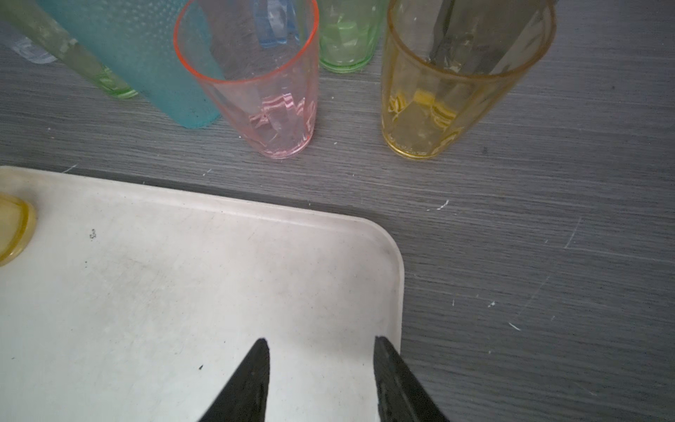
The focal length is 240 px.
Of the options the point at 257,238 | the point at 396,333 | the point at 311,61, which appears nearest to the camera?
the point at 311,61

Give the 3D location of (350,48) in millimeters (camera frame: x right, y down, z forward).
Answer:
(20, -135, 209)

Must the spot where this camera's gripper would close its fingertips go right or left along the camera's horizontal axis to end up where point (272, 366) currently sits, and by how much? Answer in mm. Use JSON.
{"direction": "left", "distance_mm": 39}

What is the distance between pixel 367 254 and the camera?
17.8 centimetres

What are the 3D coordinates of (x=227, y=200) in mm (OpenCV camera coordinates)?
(-82, -9, 194)

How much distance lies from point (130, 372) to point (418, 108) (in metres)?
0.26

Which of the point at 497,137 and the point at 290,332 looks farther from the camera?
the point at 497,137

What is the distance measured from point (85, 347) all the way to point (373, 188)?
0.24m

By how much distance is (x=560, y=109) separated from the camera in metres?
0.20

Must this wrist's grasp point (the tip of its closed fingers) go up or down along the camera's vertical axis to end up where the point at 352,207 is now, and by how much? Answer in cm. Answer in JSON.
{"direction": "up", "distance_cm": 5.4}

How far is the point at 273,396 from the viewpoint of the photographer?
15.6cm

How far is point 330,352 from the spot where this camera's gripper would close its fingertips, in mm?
76

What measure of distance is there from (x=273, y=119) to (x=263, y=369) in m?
0.13

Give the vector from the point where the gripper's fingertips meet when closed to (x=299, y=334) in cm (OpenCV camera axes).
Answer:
(-2.1, 2.9, 7.1)

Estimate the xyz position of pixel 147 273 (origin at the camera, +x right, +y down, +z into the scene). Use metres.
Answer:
(-0.144, 0.045, 0.187)

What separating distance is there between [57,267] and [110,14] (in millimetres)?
190

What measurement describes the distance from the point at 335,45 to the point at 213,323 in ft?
0.76

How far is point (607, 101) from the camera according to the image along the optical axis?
7.96 inches

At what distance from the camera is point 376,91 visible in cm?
22.3

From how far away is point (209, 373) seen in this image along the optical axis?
163 mm

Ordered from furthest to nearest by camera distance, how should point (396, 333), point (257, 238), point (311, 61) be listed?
1. point (257, 238)
2. point (396, 333)
3. point (311, 61)

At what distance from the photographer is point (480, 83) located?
11.2cm

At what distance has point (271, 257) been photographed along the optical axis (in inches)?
7.20

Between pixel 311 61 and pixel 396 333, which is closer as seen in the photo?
pixel 311 61

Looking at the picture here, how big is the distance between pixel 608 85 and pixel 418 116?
20.3 cm

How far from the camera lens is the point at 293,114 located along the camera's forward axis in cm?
16.2
